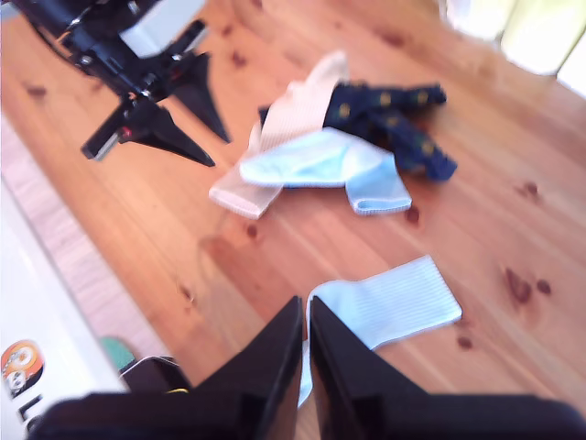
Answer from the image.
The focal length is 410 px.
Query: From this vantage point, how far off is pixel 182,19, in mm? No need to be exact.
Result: 283
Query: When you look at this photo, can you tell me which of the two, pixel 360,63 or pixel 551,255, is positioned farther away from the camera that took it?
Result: pixel 360,63
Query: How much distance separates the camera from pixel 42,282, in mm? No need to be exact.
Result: 419
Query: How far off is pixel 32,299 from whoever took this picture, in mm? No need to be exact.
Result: 408
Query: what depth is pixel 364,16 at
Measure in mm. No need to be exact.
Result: 681
